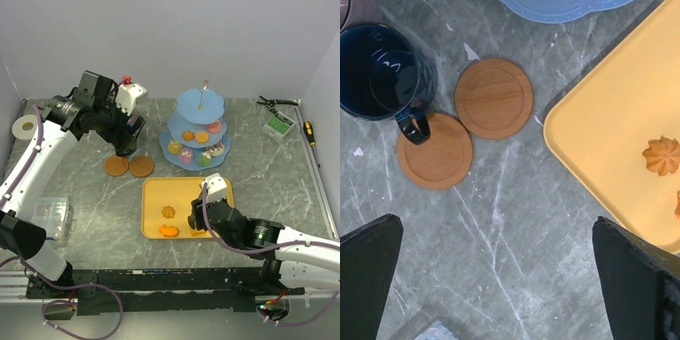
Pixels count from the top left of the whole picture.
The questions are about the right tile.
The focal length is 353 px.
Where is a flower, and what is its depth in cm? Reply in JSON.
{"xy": [664, 155], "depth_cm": 39.3}
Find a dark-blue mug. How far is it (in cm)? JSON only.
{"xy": [378, 71], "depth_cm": 39.8}
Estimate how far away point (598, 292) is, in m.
0.431
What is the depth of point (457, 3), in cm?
39.1
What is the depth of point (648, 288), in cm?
8.9
